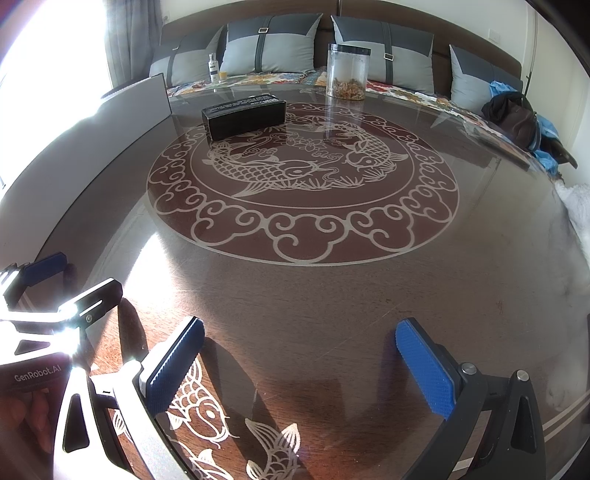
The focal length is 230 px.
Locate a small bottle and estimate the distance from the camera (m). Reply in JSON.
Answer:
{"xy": [213, 66], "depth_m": 0.776}

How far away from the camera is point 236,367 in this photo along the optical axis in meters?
0.101

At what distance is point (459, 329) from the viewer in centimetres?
10.9

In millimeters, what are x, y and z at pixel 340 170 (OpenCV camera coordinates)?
(39, -77, 200)

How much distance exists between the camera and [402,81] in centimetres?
82.5

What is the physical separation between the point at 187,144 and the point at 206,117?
4.7 centimetres

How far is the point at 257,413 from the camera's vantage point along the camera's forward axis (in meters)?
0.087

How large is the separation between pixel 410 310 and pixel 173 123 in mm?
441

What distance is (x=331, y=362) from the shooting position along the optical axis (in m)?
0.103

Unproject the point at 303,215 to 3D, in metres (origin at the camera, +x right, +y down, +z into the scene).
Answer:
(0.003, -0.027, 0.163)

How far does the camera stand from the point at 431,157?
0.231 m

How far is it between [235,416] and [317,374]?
46mm

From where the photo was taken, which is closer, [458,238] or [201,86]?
[458,238]

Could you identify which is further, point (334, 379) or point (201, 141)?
point (201, 141)

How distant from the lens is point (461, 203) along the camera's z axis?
0.589 feet

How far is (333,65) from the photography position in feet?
1.073

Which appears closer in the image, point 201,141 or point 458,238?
point 458,238

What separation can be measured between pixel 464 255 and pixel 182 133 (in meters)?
0.380
